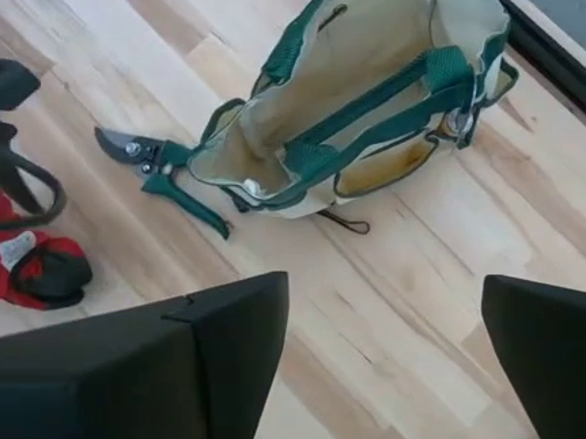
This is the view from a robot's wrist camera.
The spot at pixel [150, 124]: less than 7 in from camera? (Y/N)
N.

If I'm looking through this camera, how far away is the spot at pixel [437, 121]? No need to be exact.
10 in.

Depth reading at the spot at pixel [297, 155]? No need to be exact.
10 in.

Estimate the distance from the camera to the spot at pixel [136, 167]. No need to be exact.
16 in.

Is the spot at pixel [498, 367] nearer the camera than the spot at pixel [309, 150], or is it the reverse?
The spot at pixel [309, 150].

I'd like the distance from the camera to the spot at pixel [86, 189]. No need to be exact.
17 in.

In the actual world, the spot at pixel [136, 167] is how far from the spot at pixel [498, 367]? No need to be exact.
14 in.

